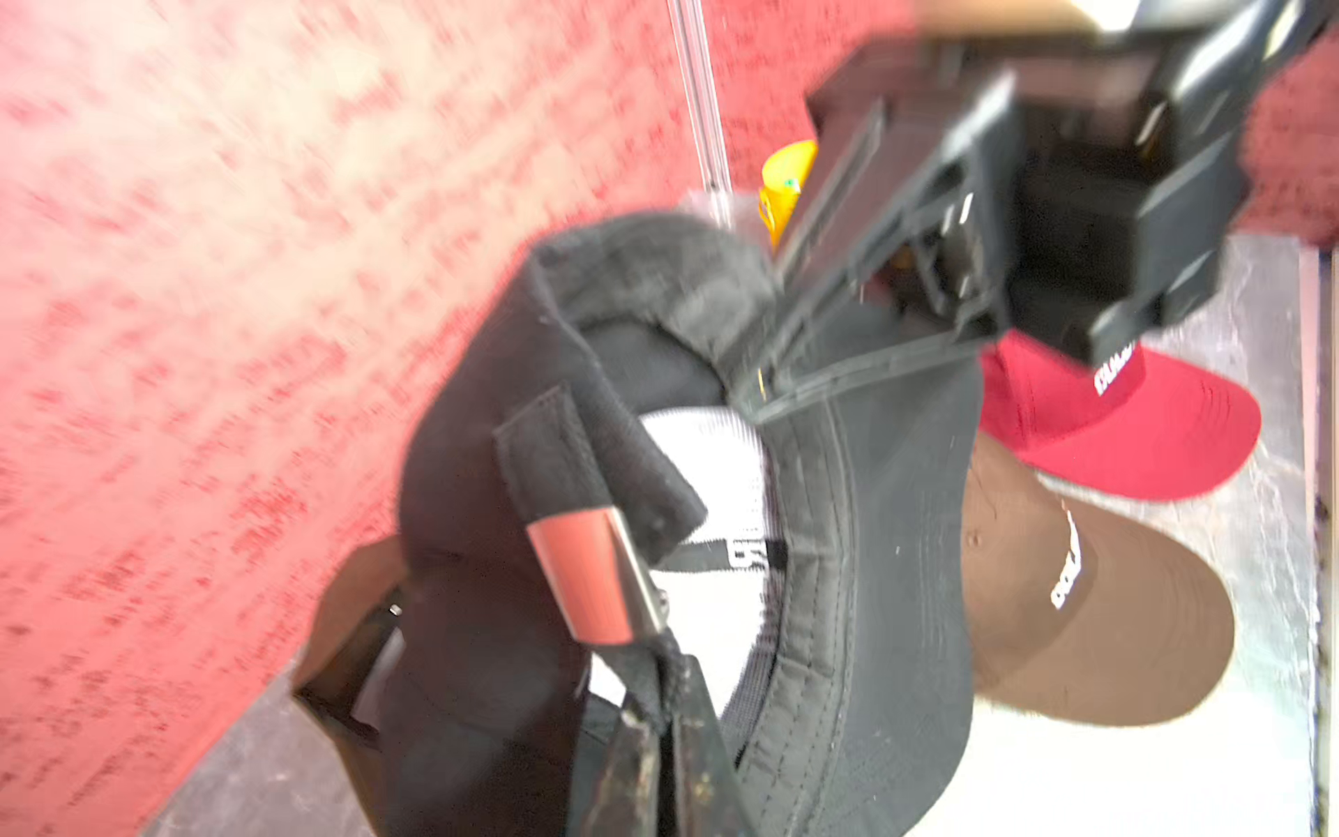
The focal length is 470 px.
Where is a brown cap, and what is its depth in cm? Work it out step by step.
Position in the image: (1099, 612)
Opposite edges: (1015, 706), (1121, 517)
Size in pixels = sqrt((1121 - 1015)^2 + (706 - 517)^2) = 217 px
True size: about 15.1 cm
Depth = focal length * true size / size in pixels = 470 * 15.1 / 217 = 32.7 cm
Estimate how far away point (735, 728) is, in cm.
14.5
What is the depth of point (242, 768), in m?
0.428
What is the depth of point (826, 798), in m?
0.151
